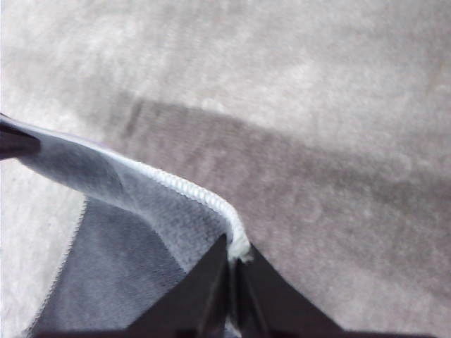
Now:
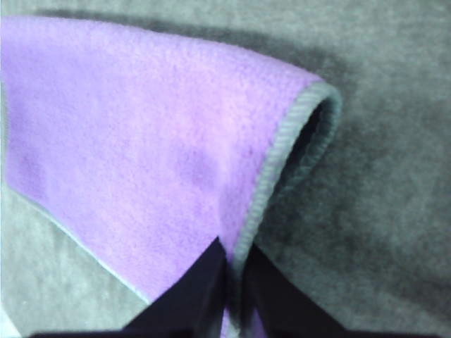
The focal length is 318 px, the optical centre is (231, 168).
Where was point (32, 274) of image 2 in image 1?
out of view
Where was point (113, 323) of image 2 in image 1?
out of view
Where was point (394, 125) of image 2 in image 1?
out of view
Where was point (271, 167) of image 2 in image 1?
out of view
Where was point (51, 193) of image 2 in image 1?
out of view
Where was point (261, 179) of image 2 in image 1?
out of view
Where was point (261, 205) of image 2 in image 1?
out of view
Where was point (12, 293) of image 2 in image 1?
out of view
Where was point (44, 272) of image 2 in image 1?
out of view
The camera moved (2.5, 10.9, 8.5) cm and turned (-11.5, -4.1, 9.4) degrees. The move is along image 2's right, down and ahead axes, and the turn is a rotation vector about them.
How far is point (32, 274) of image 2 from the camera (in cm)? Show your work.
In image 1: out of view, so can't triangulate
Depth ≈ 27.5 cm
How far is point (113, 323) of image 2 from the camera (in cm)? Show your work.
In image 1: out of view, so can't triangulate
Depth ≈ 19.6 cm
